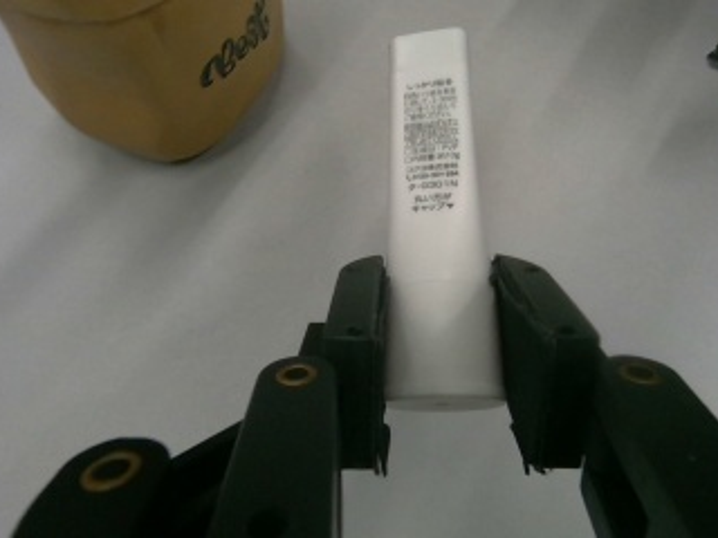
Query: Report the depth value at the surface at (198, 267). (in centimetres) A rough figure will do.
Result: That's 16 cm.
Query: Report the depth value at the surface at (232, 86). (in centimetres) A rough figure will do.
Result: That's 16 cm.
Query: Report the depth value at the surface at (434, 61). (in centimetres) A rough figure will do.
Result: That's 10 cm.
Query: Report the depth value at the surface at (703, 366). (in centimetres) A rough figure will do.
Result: That's 15 cm.
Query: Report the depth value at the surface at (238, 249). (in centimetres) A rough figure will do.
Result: That's 16 cm.
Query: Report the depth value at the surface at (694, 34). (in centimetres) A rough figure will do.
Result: That's 19 cm.
